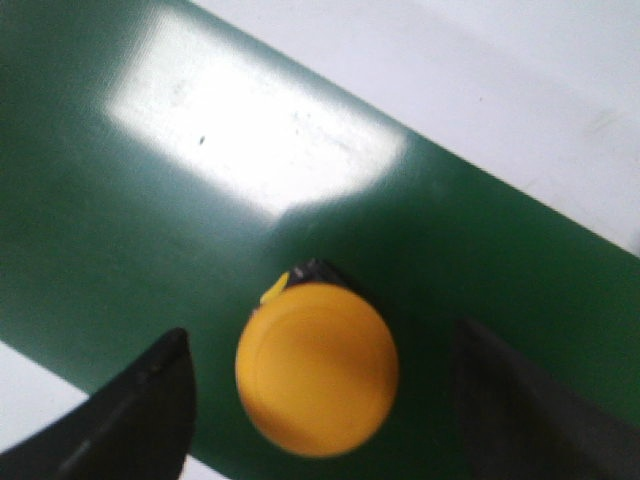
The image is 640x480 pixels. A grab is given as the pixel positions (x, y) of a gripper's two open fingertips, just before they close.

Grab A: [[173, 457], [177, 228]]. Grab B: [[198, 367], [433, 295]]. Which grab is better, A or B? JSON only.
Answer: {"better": "B", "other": "misses"}

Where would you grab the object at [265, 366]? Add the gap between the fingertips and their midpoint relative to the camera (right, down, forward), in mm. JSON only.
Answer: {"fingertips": [[214, 325], [427, 367]], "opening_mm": 62, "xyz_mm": [-1, 33, 141]}

